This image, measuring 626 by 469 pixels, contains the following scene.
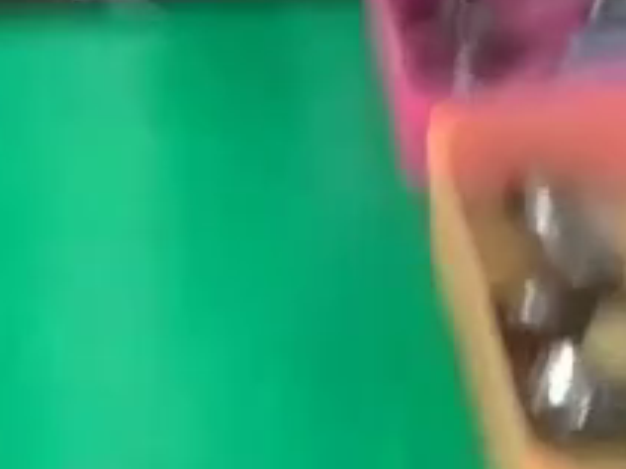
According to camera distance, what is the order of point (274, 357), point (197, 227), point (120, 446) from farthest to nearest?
point (197, 227), point (274, 357), point (120, 446)

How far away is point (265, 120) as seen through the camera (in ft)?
1.740

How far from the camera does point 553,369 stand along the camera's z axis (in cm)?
39.6

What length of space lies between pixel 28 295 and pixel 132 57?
184mm

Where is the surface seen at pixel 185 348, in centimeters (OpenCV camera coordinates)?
(-5.7, 5.1, 42.3)

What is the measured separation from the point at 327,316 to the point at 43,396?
5.18 inches

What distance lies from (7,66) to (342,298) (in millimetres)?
264

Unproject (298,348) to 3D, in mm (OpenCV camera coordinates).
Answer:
(-8, 50, 424)

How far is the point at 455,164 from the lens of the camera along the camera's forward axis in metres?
0.447

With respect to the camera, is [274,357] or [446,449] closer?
[446,449]

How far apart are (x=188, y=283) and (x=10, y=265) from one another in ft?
0.293

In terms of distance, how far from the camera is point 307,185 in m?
0.495

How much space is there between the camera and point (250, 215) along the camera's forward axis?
0.480m

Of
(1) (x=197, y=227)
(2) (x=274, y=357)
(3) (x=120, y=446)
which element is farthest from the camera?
(1) (x=197, y=227)

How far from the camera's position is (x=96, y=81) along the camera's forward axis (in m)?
0.555

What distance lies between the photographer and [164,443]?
0.388 m

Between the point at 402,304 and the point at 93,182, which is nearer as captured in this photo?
the point at 402,304

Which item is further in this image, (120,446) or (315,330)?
(315,330)

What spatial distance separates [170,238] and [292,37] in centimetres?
16.9

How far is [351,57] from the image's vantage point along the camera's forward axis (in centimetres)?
56.6

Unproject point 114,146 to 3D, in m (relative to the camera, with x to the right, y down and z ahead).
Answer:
(-0.108, -0.047, 0.516)

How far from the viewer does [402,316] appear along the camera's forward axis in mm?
437

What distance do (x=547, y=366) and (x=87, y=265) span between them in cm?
21.4
